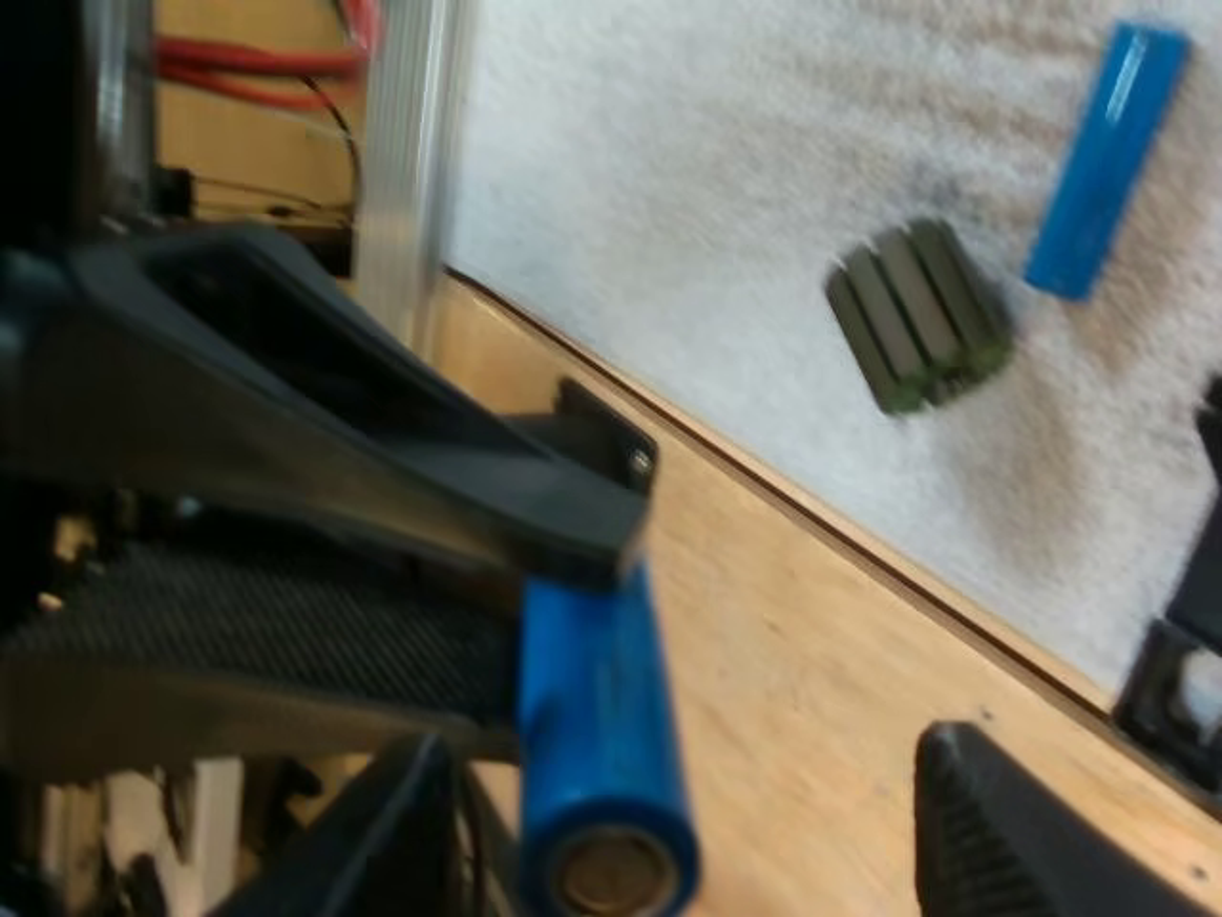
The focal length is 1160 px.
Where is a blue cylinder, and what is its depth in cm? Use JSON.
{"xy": [608, 835], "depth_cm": 11.5}
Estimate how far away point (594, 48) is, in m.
0.486
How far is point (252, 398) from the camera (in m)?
0.134
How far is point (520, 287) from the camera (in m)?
0.554
